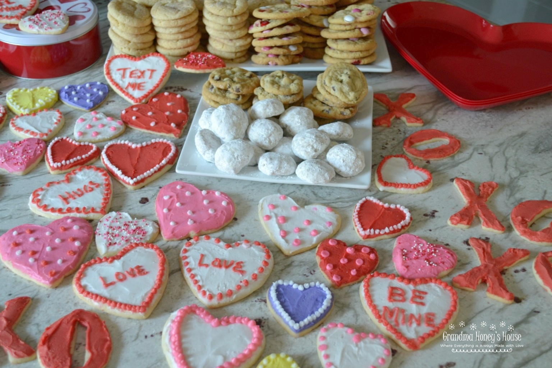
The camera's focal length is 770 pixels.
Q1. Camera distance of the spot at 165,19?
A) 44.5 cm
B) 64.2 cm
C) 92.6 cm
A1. C) 92.6 cm

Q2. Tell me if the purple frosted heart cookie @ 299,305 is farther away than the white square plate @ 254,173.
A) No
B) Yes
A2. A) No

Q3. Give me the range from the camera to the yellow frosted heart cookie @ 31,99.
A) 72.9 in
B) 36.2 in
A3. B) 36.2 in

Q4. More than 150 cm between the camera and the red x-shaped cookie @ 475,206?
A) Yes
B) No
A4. B) No

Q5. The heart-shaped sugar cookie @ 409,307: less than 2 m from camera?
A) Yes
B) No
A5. A) Yes

